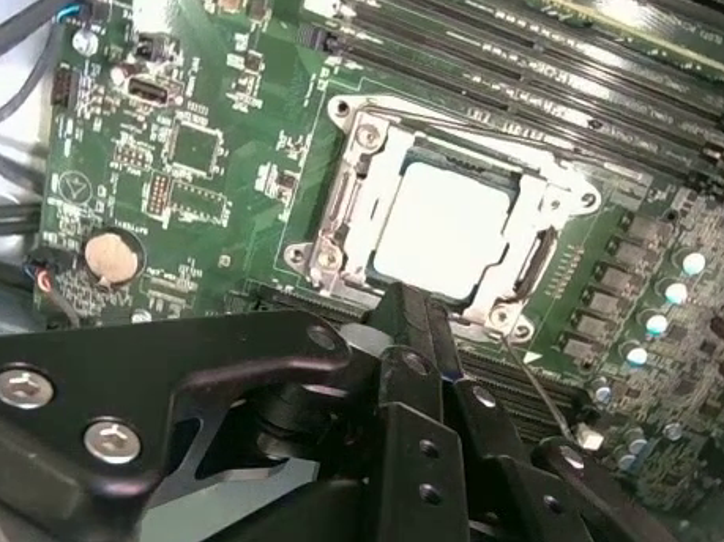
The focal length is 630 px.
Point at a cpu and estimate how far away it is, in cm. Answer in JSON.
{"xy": [445, 227], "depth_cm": 22.9}
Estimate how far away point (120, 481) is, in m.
0.066
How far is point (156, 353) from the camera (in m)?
0.087
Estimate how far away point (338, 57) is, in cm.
21.1
